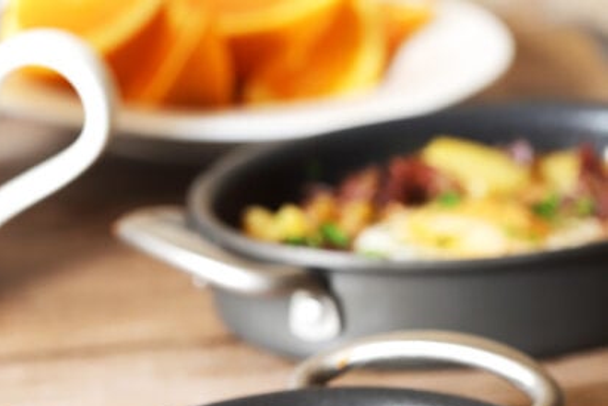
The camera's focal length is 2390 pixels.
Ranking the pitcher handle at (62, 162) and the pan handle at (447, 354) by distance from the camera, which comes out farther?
the pitcher handle
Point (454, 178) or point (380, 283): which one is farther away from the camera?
point (454, 178)
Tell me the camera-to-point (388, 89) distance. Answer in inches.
around 38 inches
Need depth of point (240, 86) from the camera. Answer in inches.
around 40 inches
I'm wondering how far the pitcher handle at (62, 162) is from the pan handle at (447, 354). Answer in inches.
around 8 inches
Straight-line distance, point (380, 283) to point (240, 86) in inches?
around 11 inches
